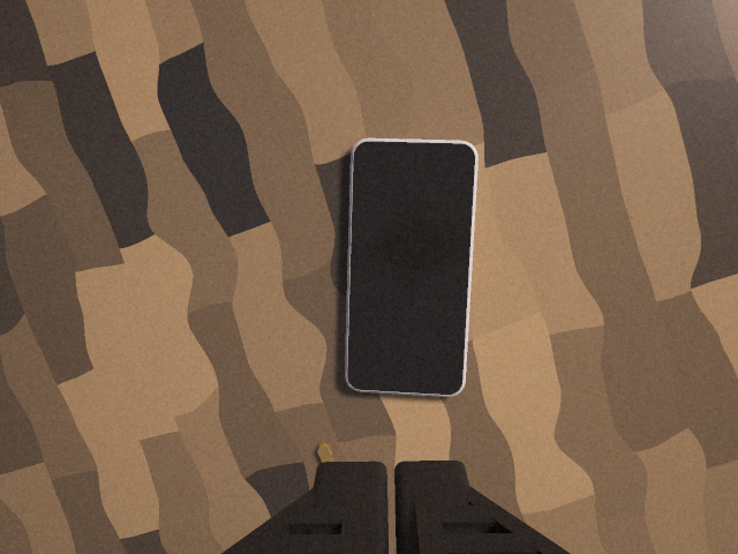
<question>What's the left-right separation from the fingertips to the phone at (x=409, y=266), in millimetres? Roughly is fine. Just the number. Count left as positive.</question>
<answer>-15</answer>
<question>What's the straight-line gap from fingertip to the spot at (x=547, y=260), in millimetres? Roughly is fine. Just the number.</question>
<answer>278</answer>
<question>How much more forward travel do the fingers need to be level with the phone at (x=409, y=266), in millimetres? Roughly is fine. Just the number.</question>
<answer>255</answer>
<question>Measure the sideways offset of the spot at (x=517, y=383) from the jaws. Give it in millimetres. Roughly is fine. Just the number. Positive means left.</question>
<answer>-82</answer>
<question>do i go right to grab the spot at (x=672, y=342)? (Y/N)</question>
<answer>Y.</answer>
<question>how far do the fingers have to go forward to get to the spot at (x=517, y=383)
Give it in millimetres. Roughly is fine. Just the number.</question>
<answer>249</answer>
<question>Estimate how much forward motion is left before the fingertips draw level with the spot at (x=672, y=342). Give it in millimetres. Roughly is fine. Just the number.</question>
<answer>248</answer>
